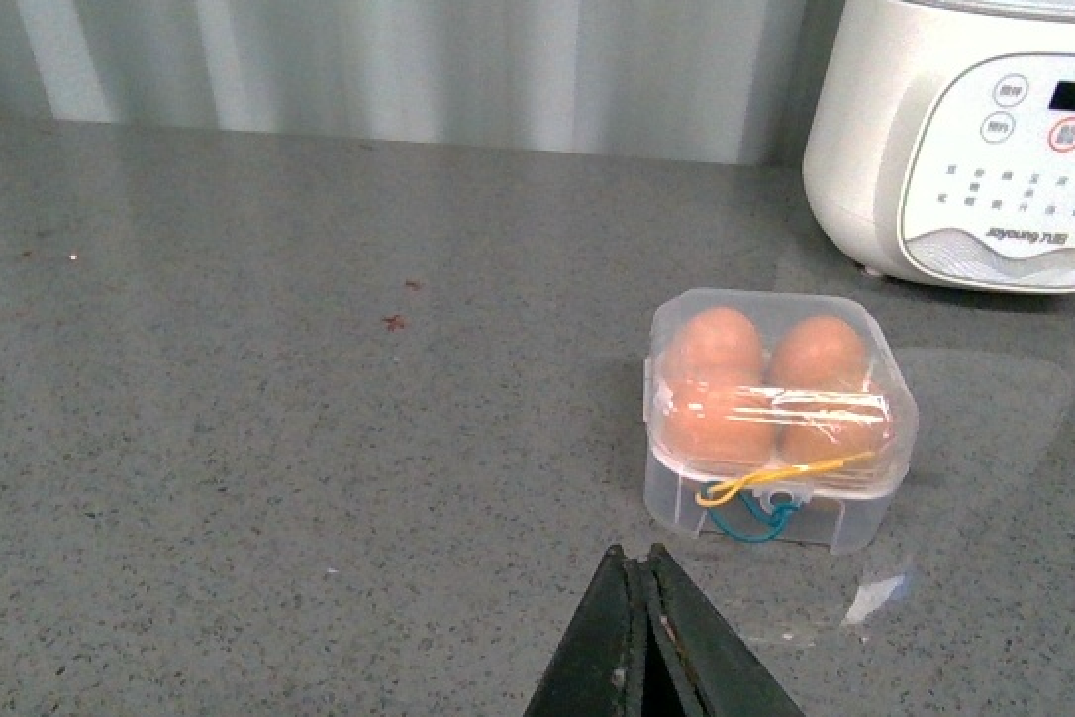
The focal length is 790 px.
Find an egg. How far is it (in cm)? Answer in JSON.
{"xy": [820, 355], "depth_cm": 31.4}
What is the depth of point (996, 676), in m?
0.266
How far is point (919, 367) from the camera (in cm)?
43.6
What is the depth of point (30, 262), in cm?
48.3
